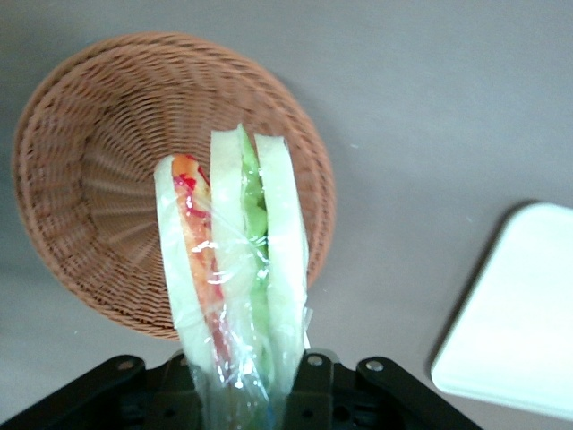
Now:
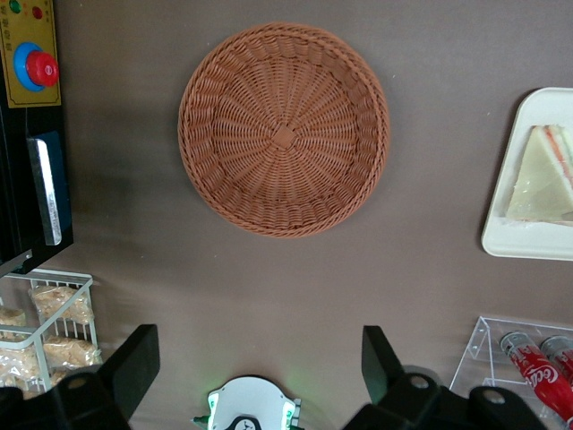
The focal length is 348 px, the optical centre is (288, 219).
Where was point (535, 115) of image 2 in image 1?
[526, 232]
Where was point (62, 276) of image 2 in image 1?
out of view
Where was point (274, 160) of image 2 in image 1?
hidden
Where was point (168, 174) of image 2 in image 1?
[12, 214]
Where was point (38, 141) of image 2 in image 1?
out of view
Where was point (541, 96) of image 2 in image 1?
[537, 211]
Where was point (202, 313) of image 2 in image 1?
hidden
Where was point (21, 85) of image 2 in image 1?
out of view
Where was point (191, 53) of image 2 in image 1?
[58, 48]
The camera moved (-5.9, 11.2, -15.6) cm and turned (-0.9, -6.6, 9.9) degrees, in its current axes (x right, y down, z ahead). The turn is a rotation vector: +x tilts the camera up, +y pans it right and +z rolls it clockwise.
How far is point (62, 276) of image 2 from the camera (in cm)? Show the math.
Match in image 1: out of view, so can't triangulate
Estimated depth ≈ 65.3 cm
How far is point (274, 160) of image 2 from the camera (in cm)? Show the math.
Match in image 1: hidden, so can't triangulate
Estimated depth ≈ 53.6 cm
